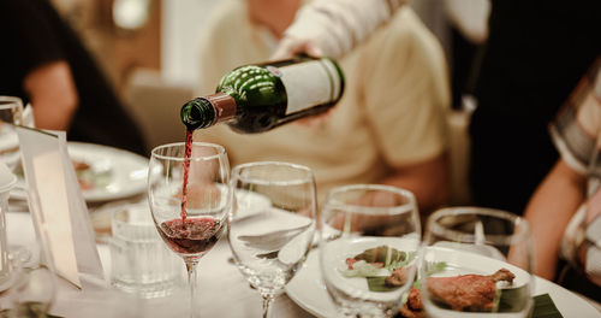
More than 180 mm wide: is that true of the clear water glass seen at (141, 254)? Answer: no
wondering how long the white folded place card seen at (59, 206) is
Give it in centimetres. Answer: Around 20.7 cm, longest side.
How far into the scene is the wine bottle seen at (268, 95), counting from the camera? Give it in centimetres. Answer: 125.5 cm from the camera.
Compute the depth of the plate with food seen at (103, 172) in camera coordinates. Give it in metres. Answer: Around 1.645 m.
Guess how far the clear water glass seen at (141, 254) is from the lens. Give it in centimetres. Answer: About 115.2 cm from the camera.
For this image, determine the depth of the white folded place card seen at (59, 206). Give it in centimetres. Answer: Estimated at 111.6 cm.
